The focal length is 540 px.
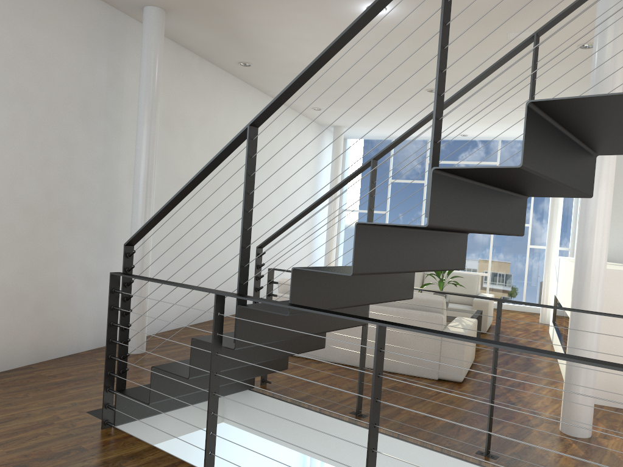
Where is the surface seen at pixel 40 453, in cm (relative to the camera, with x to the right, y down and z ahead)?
(-108, 87, 212)

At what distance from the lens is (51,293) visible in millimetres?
3449

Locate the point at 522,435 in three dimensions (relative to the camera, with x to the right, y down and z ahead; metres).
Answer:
(1.06, 1.02, 2.70)

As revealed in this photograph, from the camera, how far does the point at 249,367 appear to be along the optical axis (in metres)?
2.77

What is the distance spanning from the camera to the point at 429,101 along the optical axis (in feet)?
19.1

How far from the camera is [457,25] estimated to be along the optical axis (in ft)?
12.1

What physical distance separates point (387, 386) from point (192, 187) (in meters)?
1.92

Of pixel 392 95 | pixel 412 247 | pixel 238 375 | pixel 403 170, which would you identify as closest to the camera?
pixel 412 247

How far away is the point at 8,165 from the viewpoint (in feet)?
10.2

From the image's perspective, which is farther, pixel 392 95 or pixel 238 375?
pixel 392 95

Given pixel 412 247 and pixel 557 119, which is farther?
pixel 412 247

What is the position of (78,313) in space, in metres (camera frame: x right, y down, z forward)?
(-1.59, 0.55, 3.67)

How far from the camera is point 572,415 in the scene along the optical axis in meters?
2.73

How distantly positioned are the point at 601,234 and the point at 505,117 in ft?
13.0

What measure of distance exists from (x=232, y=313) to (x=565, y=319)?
10.4 ft

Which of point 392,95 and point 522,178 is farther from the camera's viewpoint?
point 392,95

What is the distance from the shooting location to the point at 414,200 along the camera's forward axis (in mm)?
8205

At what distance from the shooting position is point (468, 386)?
11.6 feet

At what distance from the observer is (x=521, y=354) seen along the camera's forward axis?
464 centimetres

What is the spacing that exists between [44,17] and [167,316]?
2430mm

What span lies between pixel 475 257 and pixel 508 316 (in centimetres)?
120

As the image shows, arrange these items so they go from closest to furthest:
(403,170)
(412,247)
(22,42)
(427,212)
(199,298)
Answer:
(427,212) < (412,247) < (22,42) < (199,298) < (403,170)

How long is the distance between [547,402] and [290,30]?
3081 mm
